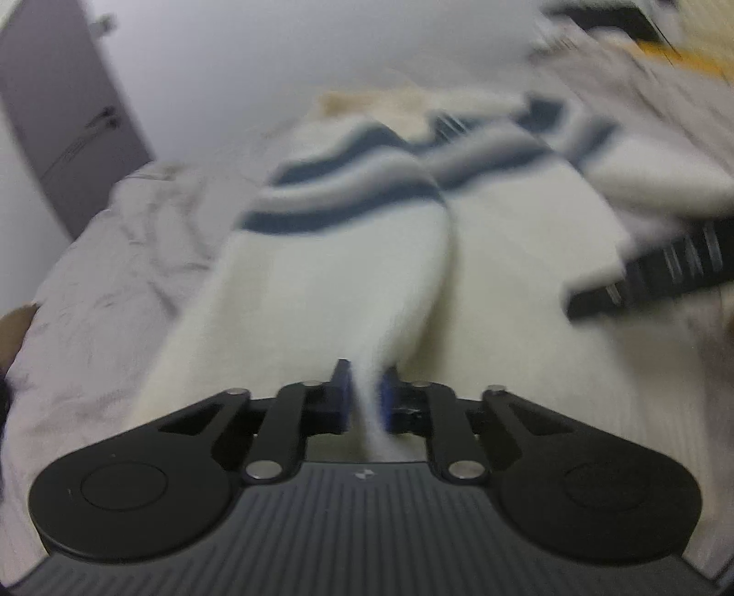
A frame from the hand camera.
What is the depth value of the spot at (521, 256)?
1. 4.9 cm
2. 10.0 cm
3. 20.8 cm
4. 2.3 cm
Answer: 3. 20.8 cm
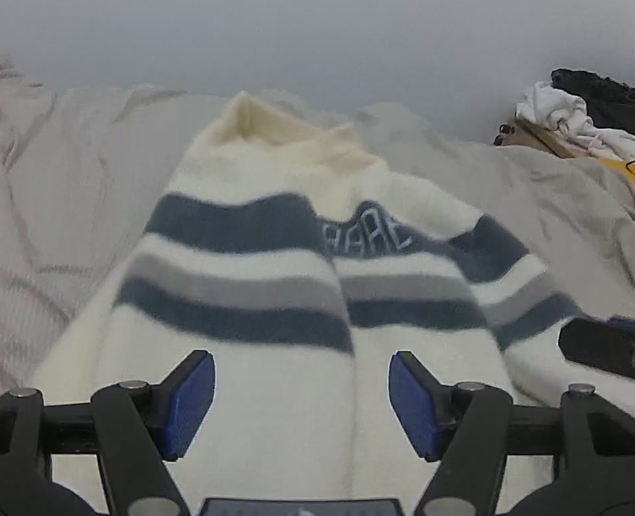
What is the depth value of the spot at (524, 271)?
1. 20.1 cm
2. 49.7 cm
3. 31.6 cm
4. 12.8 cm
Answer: 2. 49.7 cm
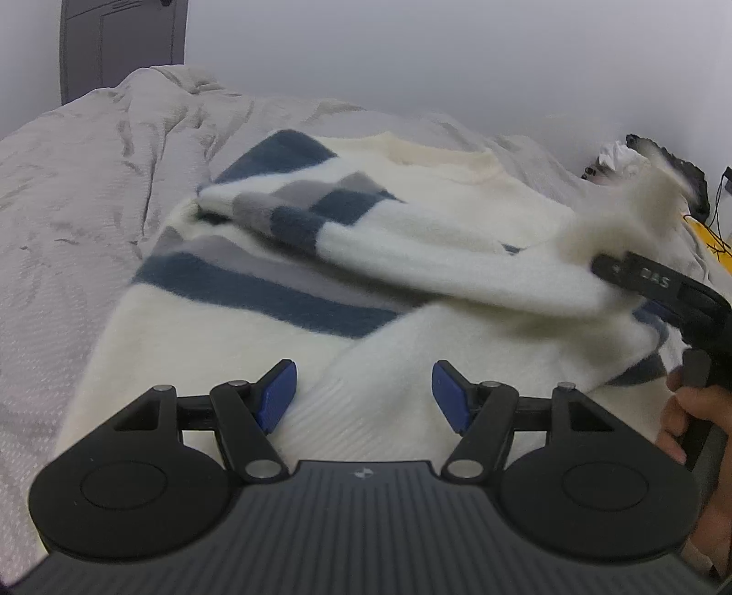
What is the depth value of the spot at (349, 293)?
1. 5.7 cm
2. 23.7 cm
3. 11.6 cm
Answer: 2. 23.7 cm
